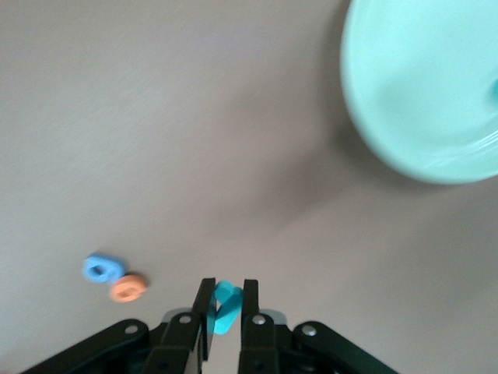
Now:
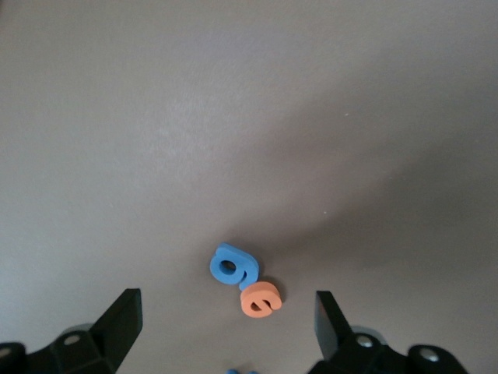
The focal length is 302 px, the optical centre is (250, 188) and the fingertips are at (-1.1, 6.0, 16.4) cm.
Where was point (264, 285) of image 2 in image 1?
[129, 278]
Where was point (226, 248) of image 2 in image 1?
[93, 258]
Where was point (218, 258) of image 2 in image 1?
[87, 266]
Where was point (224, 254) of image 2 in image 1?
[92, 262]
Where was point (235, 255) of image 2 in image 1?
[102, 262]
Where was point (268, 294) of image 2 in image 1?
[133, 283]
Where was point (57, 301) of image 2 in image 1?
out of view
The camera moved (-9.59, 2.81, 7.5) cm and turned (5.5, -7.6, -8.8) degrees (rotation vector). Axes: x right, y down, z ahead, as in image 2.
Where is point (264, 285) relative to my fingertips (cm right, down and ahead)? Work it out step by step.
Same point in image 1: (129, 278)
Lens distortion: small
Corrected for the turn = (129, 278) rotated by (-5.5, 7.6, 8.8) degrees = (156, 289)
Parallax in x = 156 − 264 = -108 px
Pixels from centre = 156 − 250 = -94 px
Depth = (focal length × move right − pixels from centre × move ahead) / parallax = (302 × (-9.59) − (-94) × 7.5) / (-108) = (-2896.18 − (-705)) / (-108) = -2191.18 / (-108) = 20.3 cm
Right of the camera = (x − centre x) × depth / focal length = (264 − 250) × 20.3 / 302 = 0.9 cm
Down from the camera = (y − centre y) × depth / focal length = (285 − 188) × 20.3 / 302 = 6.5 cm
From the fingertips = (right, down, depth) − fingertips = (0.9, 6.5, 20.3) − (-1.1, 6.0, 16.4) = (2.0, 0.5, 3.9) cm
Would the fingertips close on that exact spot? no
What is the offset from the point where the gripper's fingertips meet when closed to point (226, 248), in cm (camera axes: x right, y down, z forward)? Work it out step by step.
Same point in image 1: (93, 258)
Lens distortion: small
Corrected for the turn = (93, 258) rotated by (-5.5, 7.6, 8.8) degrees = (127, 263)
Parallax in x = 127 − 226 = -99 px
Pixels from centre = 127 − 250 = -123 px
Depth = (focal length × move right − pixels from centre × move ahead) / parallax = (302 × (-9.59) − (-123) × 7.5) / (-99) = (-2896.18 − (-922.5)) / (-99) = -1973.68 / (-99) = 19.9 cm
Right of the camera = (x − centre x) × depth / focal length = (226 − 250) × 19.9 / 302 = -1.6 cm
Down from the camera = (y − centre y) × depth / focal length = (248 − 188) × 19.9 / 302 = 4.0 cm
From the fingertips = (right, down, depth) − fingertips = (-1.6, 4.0, 19.9) − (-1.1, 6.0, 16.4) = (-0.5, -2.0, 3.5) cm
Would the fingertips close on that exact spot? no
